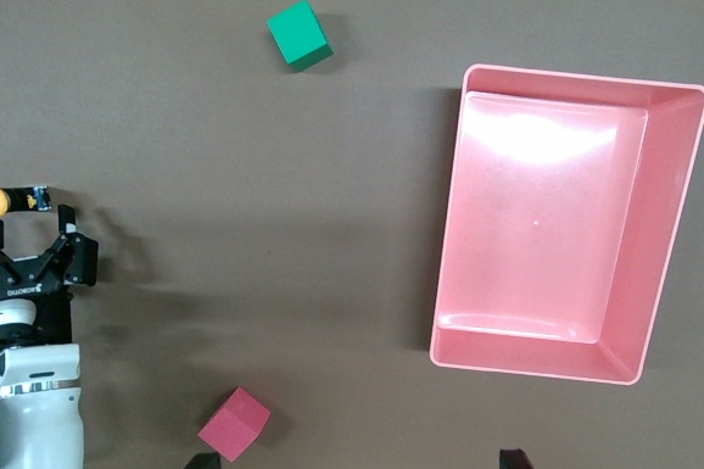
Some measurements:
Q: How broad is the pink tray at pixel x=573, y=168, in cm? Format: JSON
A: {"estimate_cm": 25}
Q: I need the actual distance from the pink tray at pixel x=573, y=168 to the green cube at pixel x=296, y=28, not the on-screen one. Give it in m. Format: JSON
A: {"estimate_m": 0.36}
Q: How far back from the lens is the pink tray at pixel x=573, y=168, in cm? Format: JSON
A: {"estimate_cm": 57}
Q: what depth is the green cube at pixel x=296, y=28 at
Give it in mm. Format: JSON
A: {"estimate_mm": 502}
